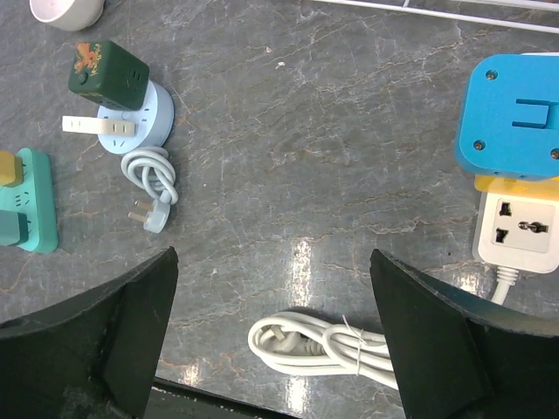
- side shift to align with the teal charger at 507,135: 0.123 m right
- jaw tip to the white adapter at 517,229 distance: 0.192 m
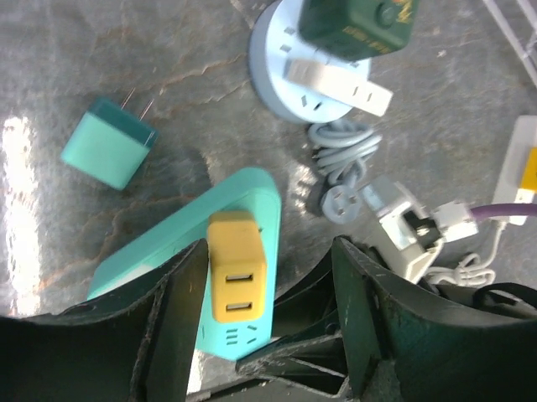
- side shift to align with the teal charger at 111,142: 0.095 m left
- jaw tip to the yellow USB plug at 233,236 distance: 0.019 m
